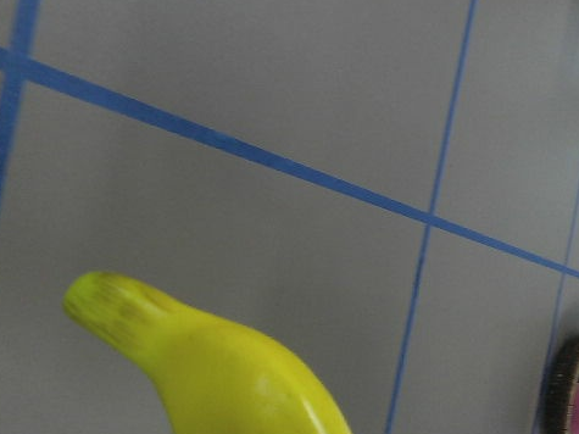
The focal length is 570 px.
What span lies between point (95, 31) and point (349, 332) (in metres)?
0.274

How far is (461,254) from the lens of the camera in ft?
1.701

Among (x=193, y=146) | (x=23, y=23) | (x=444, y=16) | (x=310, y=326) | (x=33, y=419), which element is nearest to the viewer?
(x=23, y=23)

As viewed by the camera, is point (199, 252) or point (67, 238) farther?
point (199, 252)

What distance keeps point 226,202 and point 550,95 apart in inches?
16.40

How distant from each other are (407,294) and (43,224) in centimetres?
30.5

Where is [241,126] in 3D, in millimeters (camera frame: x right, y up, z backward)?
(-28, 54, -333)

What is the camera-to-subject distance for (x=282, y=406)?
125mm

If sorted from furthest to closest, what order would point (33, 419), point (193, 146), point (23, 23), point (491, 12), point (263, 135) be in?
point (491, 12) > point (263, 135) > point (193, 146) > point (33, 419) > point (23, 23)

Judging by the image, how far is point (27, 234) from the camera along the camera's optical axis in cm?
25.7

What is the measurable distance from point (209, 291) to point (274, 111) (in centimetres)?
11.7

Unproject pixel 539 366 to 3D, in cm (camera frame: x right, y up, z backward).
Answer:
(28.6, -17.2, -66.7)

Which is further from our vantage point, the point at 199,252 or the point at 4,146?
the point at 199,252

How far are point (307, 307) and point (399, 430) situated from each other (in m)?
0.174

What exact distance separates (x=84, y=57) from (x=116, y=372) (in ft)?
0.532

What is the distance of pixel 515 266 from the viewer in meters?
0.593

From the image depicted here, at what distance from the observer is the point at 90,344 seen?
0.285m

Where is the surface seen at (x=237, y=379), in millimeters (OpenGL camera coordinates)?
(-12, -37, -129)

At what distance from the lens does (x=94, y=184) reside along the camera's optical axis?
0.276m

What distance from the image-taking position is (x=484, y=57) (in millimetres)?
502

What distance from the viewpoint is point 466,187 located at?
0.510m

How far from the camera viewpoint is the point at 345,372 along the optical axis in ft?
1.406

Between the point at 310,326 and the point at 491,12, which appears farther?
the point at 491,12
